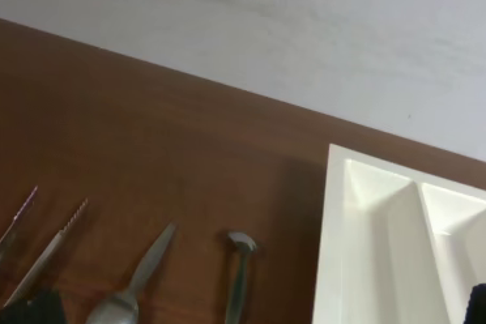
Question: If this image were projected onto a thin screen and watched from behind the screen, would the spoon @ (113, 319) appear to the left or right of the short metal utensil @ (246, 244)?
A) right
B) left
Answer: A) right

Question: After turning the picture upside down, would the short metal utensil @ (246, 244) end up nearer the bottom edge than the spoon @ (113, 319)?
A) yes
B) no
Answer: A) yes

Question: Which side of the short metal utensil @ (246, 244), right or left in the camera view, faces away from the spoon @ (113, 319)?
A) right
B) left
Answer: A) right

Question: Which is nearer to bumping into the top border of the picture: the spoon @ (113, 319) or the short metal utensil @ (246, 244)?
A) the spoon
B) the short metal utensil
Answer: B) the short metal utensil

